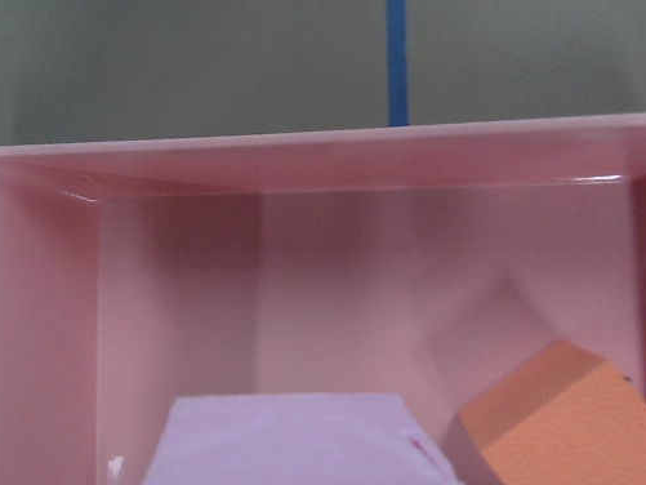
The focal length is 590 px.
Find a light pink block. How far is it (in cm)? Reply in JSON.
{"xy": [299, 458], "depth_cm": 11.9}
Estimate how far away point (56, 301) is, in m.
0.305
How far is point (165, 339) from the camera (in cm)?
33.1
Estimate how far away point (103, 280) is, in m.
0.342
